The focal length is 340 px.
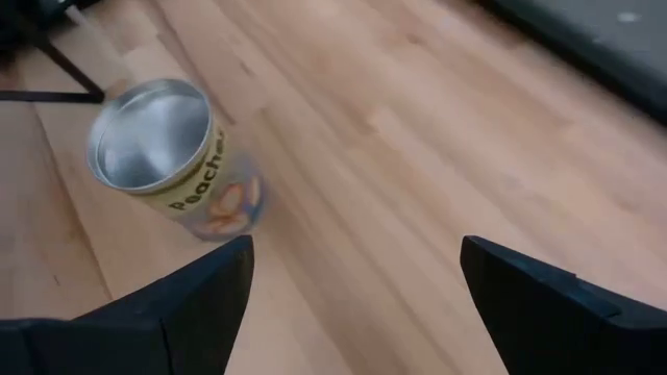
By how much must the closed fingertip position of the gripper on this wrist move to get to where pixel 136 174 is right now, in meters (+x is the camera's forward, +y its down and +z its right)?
(0.056, -0.026, -0.106)

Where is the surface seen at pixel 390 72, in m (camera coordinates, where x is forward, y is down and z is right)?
(0.293, -0.102, 0.052)

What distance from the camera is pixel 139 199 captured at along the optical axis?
0.563ft

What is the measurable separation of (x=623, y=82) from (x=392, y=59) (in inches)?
6.89

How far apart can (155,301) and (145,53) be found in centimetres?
35.2

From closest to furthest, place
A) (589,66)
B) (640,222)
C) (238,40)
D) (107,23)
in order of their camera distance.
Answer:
(640,222) < (589,66) < (238,40) < (107,23)

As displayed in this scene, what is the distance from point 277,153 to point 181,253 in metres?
0.104

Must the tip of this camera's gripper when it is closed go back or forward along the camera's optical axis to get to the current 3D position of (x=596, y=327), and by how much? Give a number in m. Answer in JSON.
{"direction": "back", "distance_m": 0.049}

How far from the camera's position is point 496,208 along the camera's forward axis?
0.234 m

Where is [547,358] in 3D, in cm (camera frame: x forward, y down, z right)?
(7.2, 3.6, 4.7)

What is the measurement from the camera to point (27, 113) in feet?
1.056

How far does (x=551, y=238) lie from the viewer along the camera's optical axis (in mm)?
222

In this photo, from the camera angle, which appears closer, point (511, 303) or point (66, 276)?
point (511, 303)

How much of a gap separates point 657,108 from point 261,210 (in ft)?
0.975

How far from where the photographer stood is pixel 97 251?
0.833 feet

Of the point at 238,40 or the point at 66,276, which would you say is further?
the point at 238,40

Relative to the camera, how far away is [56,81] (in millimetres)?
334

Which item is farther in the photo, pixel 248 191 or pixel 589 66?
pixel 589 66

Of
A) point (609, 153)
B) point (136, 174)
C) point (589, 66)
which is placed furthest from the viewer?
point (589, 66)

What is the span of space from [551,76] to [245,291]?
0.972 feet

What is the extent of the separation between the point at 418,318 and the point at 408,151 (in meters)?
0.120

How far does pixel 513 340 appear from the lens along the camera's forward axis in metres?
0.083

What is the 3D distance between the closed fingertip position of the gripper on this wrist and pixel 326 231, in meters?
0.132

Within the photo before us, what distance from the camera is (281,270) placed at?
23.3 centimetres

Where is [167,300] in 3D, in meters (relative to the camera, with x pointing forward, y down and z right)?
(0.064, 0.021, -0.031)

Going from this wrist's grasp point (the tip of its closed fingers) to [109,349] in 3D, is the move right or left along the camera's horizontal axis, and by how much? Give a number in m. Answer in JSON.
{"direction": "left", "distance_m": 0.041}

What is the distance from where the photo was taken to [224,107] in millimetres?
297
